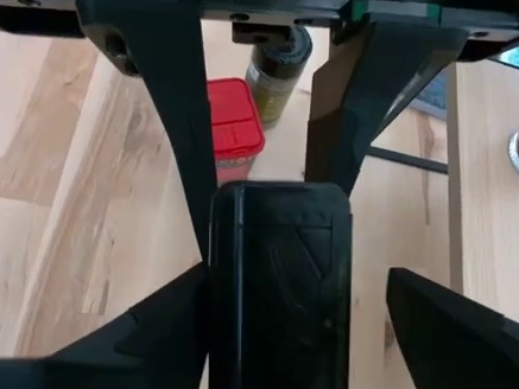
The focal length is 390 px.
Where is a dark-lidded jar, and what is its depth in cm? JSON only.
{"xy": [278, 53], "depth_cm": 29.2}
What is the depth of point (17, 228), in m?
0.312
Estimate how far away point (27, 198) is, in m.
0.320
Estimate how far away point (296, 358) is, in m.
0.084
